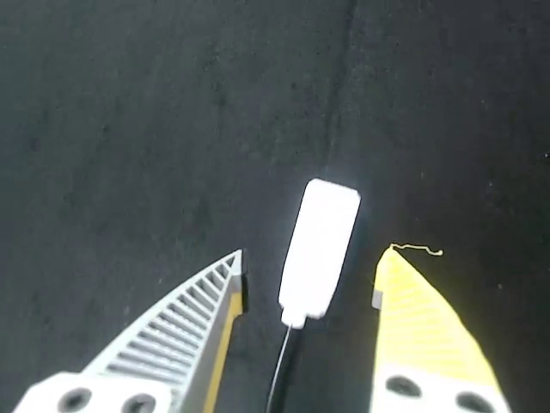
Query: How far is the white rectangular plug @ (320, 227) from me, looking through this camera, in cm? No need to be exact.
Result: Approximately 15cm
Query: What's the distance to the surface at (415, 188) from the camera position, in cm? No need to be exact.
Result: Approximately 17cm
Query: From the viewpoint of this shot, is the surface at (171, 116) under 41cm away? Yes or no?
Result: Yes
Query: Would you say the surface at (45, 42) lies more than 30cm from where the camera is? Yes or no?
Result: No
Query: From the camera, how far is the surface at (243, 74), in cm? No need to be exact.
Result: Approximately 19cm
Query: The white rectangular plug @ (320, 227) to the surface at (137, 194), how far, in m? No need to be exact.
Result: Approximately 0.09m
